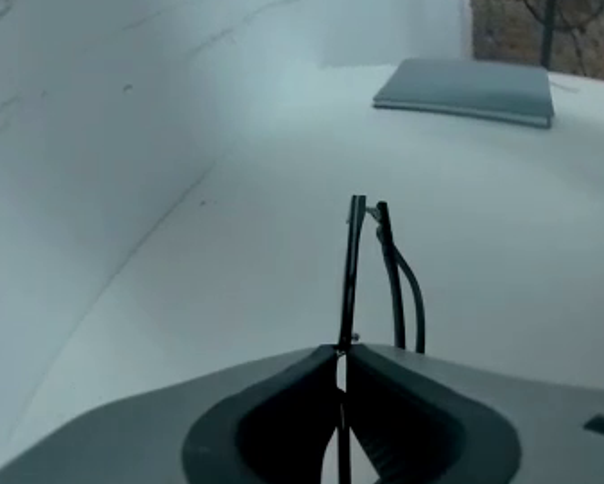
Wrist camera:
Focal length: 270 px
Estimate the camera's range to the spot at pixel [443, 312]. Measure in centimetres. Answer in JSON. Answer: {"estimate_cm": 15.8}
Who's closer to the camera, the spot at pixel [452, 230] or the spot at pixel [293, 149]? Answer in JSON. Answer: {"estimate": "spot at pixel [452, 230]"}
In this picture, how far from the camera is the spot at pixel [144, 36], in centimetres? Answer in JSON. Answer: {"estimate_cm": 23.2}
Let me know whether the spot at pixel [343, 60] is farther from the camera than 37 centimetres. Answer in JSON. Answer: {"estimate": true}
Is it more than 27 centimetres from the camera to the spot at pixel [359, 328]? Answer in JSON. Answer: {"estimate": false}
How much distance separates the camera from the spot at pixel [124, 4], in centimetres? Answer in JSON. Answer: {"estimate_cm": 20.1}
